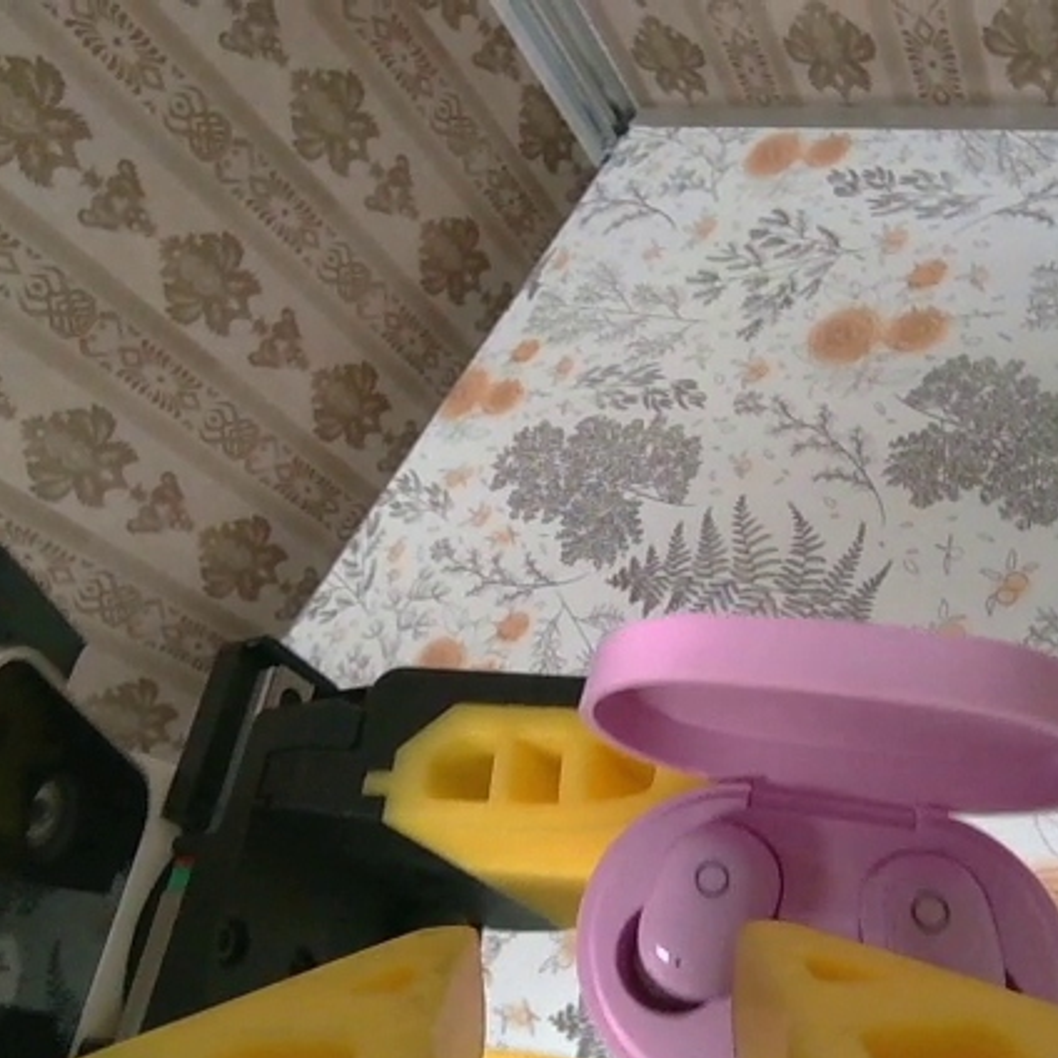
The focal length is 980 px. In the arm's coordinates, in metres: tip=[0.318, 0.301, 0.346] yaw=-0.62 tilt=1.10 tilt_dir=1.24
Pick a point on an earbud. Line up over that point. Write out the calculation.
Earbud: at (719, 879)
Where the gripper would land: (704, 1008)
Gap right in the picture ≈ 0.003 m
Gap up in the picture ≈ 0.015 m
Picture right, in the arm's axes = (cos(yaw), sin(yaw)) = (cos(-0.62), sin(-0.62)) = (0.814, -0.581)
Picture up, in the arm's axes = (-sin(yaw), cos(yaw)) = (0.581, 0.814)
Move = gap right * picture right + gap up * picture up = 0.003 * (0.814, -0.581) + 0.015 * (0.581, 0.814) = (0.011, 0.010) m
Target = tip + move = (0.318, 0.301) + (0.011, 0.010) = (0.329, 0.311) m
Distance to move = sqrt(0.011^2 + 0.010^2) = 0.015 m
Lined up to begin with (within 0.02 m)? 0.015 < 0.02, so yes
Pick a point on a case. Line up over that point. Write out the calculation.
Case: at (847, 737)
Where the gripper would land: (704, 1008)
Gap right in the picture ≈ 0.019 m
Gap up in the picture ≈ 0.032 m
Picture right, in the arm's axes = (cos(yaw), sin(yaw)) = (cos(-0.62), sin(-0.62)) = (0.814, -0.581)
Picture up, in the arm's axes = (-sin(yaw), cos(yaw)) = (0.581, 0.814)
Move = gap right * picture right + gap up * picture up = 0.019 * (0.814, -0.581) + 0.032 * (0.581, 0.814) = (0.034, 0.015) m
Target = tip + move = (0.318, 0.301) + (0.034, 0.015) = (0.352, 0.316) m
Distance to move = sqrt(0.034^2 + 0.015^2) = 0.037 m
Lined up to begin with (within 0.02 m)? 0.037 >= 0.02, so no
